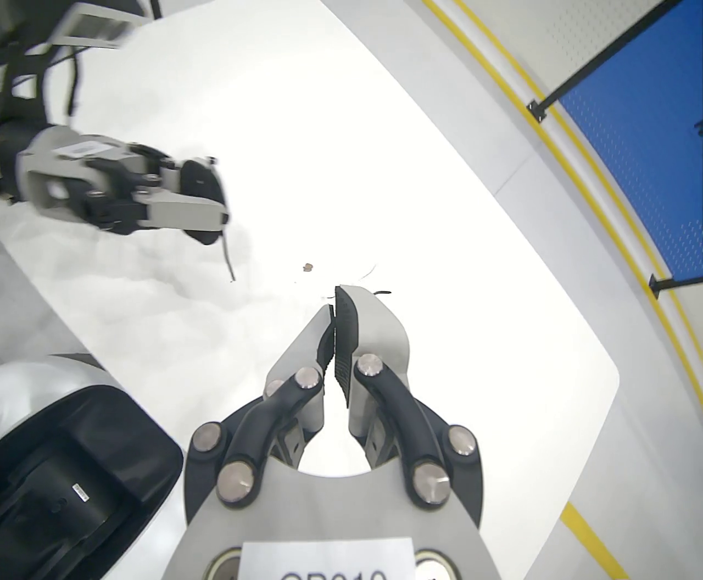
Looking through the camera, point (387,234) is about 40 centimetres away.
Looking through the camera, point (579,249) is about 130 centimetres away.
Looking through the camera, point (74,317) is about 27 centimetres away.
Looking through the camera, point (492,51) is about 126 centimetres away.
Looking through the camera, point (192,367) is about 29 centimetres away.
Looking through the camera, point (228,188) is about 34 centimetres away.
